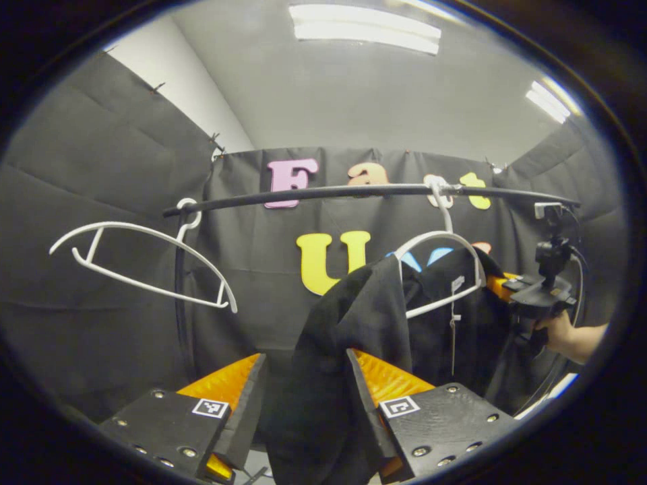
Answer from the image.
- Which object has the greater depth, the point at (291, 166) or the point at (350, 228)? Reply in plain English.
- Farther: the point at (291, 166)
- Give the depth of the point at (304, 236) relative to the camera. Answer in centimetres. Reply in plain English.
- Approximately 96cm.
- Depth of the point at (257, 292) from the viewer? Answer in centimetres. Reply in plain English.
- Roughly 88cm.
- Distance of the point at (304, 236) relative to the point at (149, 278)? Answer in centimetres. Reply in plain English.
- Looks like 72cm.
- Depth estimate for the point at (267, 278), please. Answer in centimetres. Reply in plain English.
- I'd say 90cm.
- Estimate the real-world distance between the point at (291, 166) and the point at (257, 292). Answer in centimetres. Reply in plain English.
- Straight line: 78cm.
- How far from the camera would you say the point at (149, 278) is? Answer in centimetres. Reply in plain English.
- 66cm.
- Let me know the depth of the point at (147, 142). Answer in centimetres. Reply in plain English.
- The point at (147, 142) sits about 61cm away.
